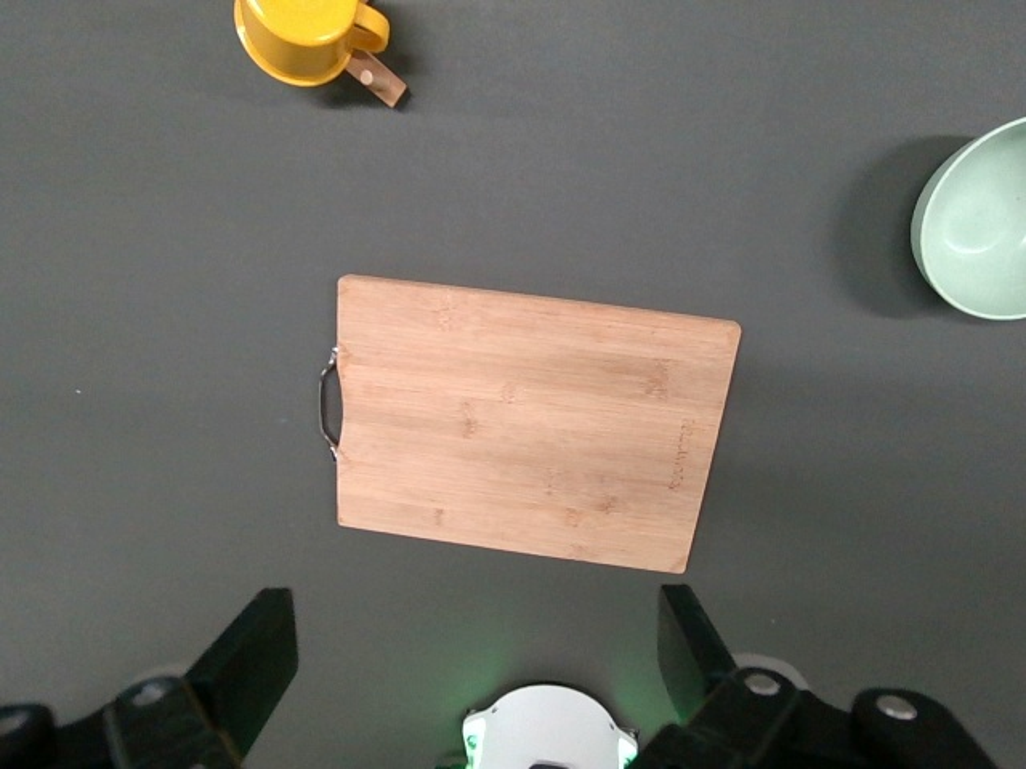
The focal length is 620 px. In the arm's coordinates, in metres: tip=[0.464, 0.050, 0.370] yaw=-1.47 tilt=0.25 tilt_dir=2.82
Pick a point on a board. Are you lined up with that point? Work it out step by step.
Board: at (539, 425)
Going straight down, the gripper lands at: (550, 329)
Offset right in the image ~ -0.010 m
Offset up in the image ~ -0.084 m
Image right, in the arm's axes = (cos(yaw), sin(yaw)) = (cos(-1.47), sin(-1.47)) = (0.101, -0.995)
Image up, in the arm's axes = (-sin(yaw), cos(yaw)) = (0.995, 0.101)
Move = offset right * image right + offset up * image up = -0.010 * (0.101, -0.995) + (-0.084) * (0.995, 0.101) = (-0.085, 0.001) m
Goal = tip + move = (0.464, 0.050) + (-0.085, 0.001) = (0.379, 0.051) m
Length of the move = sqrt((-0.085)**2 + 0.001**2) = 0.085 m
Lined up (within 0.02 m)? 0.085 >= 0.02, so no
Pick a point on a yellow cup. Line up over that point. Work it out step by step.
Yellow cup: at (300, 40)
Going straight down, the gripper lands at: (550, 329)
Offset right in the image ~ -0.144 m
Offset up in the image ~ 0.197 m
Image right, in the arm's axes = (cos(yaw), sin(yaw)) = (cos(-1.47), sin(-1.47)) = (0.101, -0.995)
Image up, in the arm's axes = (-sin(yaw), cos(yaw)) = (0.995, 0.101)
Move = offset right * image right + offset up * image up = -0.144 * (0.101, -0.995) + 0.197 * (0.995, 0.101) = (0.181, 0.163) m
Goal = tip + move = (0.464, 0.050) + (0.181, 0.163) = (0.645, 0.213) m
Length of the move = sqrt(0.181**2 + 0.163**2) = 0.244 m
Lined up before moving (within 0.02 m)? 0.244 >= 0.02, so no
